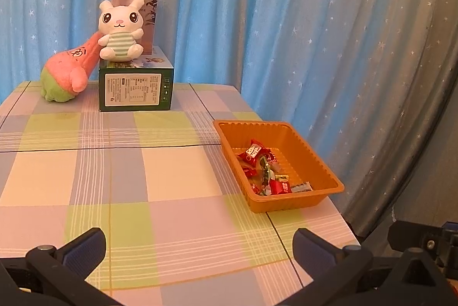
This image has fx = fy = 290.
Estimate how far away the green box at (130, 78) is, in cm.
78.1
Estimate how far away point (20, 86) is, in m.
0.84
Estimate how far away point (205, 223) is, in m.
0.50
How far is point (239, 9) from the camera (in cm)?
89.0
